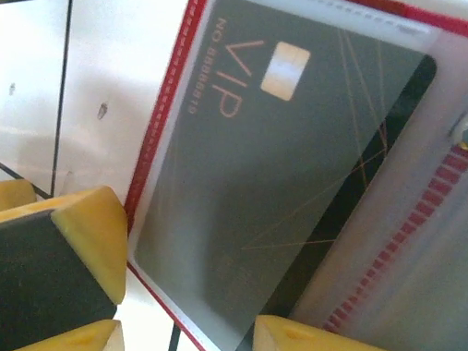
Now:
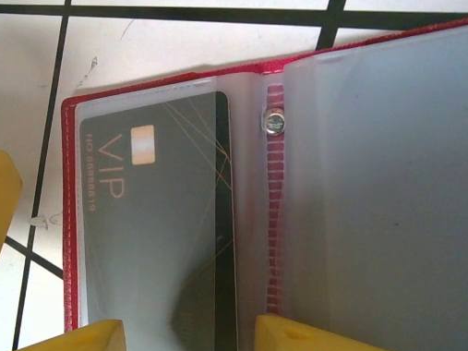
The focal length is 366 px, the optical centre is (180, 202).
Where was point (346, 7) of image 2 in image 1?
out of view
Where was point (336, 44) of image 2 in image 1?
out of view
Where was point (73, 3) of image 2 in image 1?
out of view
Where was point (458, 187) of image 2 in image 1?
out of view
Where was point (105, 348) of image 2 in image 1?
on the gripper
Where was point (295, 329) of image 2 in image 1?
on the gripper
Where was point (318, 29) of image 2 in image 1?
out of view
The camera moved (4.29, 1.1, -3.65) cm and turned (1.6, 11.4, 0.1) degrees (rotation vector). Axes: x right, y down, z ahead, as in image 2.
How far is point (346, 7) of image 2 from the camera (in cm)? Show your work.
In image 1: out of view, so can't triangulate
Depth ≈ 8.5 cm
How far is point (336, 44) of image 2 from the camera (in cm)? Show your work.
In image 1: out of view, so can't triangulate
Depth ≈ 8.7 cm
